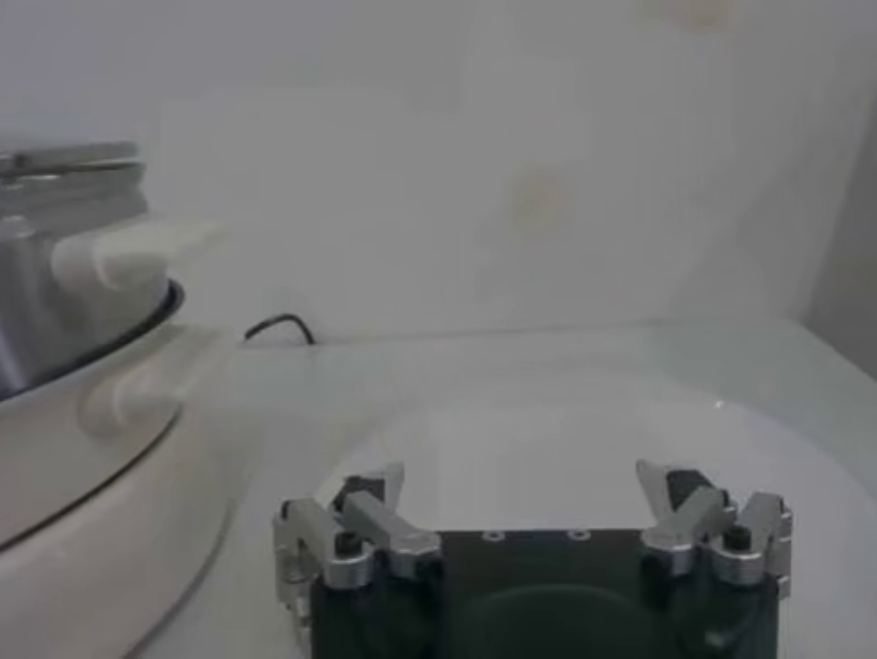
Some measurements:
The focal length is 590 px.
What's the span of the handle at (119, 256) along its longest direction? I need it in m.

0.069 m

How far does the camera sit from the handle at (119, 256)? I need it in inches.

9.2 in

